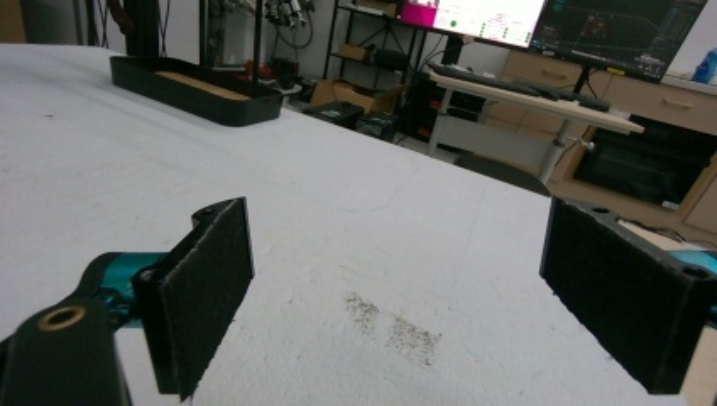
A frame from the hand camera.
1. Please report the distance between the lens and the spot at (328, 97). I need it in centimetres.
272 centimetres.
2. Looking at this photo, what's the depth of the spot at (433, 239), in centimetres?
It's roughly 27 centimetres from the lens.
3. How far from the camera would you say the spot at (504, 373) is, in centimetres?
The camera is 17 centimetres from the spot at (504, 373).
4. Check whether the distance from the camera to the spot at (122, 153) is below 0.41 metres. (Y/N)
Y
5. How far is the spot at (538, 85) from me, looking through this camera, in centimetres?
The depth is 168 centimetres.
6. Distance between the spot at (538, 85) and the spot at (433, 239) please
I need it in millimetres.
Estimated: 1703 millimetres.
